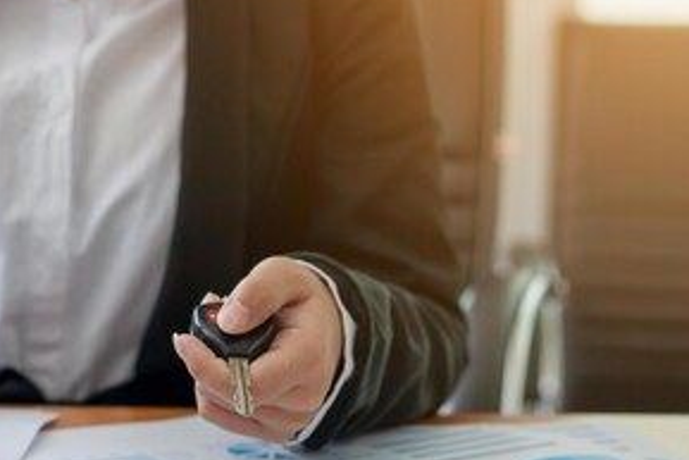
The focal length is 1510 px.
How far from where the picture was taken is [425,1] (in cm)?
186

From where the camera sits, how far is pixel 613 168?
5.88 feet

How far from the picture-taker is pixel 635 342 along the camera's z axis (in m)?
1.78

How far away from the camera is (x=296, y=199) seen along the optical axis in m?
1.30

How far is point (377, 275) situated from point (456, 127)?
2.35ft

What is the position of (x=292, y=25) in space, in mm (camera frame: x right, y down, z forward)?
(-44, -168, 1255)

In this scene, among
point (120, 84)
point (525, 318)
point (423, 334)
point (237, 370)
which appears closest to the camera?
point (237, 370)

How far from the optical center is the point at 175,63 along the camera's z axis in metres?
1.26

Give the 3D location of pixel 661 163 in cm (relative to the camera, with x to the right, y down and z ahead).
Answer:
(37, -8, 180)

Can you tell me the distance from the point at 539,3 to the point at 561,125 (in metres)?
1.49

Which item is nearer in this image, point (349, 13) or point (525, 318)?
point (349, 13)

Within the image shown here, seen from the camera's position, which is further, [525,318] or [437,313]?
[525,318]

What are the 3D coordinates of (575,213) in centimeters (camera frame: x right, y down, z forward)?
(27, -2, 179)

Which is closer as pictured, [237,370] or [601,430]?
[237,370]

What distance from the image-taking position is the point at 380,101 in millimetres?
1264

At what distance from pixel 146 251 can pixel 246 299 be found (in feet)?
1.43

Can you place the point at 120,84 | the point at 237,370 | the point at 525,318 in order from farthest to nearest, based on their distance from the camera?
1. the point at 525,318
2. the point at 120,84
3. the point at 237,370

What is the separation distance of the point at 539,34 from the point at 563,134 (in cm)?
148

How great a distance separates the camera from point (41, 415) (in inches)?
41.3

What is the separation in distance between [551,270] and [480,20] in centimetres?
32

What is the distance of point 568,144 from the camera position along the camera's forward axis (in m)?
1.80

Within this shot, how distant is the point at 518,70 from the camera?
3.24 metres

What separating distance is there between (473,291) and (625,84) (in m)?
0.30
